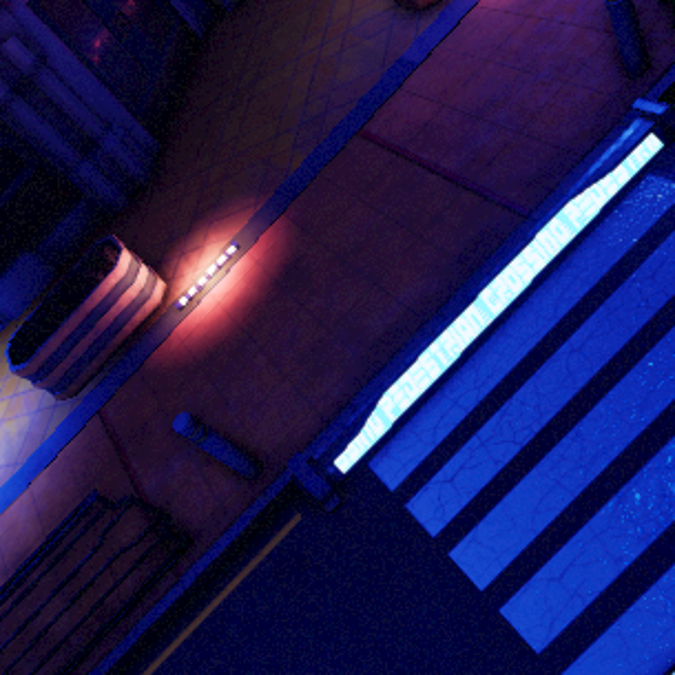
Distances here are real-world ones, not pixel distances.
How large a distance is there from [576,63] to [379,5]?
4392 millimetres

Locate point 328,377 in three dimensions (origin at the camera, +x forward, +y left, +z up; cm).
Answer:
(750, 7, -48)

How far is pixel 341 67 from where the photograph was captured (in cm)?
1122

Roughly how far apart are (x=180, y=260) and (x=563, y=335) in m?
6.27

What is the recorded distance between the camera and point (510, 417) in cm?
610

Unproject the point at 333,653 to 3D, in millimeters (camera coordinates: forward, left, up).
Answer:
(5679, 38, -2723)

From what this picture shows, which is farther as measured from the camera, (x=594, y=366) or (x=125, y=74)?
(x=125, y=74)

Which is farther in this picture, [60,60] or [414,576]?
[60,60]

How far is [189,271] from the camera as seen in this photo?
10.5 meters

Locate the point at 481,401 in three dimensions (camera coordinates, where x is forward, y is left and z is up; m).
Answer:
(6.39, -1.33, -0.62)

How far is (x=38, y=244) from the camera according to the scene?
13.1 m

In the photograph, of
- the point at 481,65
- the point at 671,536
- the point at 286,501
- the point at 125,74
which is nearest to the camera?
the point at 671,536

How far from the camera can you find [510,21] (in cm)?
935

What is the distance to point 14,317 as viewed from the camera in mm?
13148

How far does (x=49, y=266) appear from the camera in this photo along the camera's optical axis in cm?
1313

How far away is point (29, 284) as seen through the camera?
1301 cm

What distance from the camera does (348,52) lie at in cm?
1137

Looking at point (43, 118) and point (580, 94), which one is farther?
point (43, 118)

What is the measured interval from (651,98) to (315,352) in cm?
410

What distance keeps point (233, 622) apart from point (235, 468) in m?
1.52

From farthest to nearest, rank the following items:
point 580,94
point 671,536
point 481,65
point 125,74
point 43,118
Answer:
point 125,74, point 43,118, point 481,65, point 580,94, point 671,536

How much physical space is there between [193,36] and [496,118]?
868cm

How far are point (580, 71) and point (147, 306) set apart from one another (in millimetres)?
6104
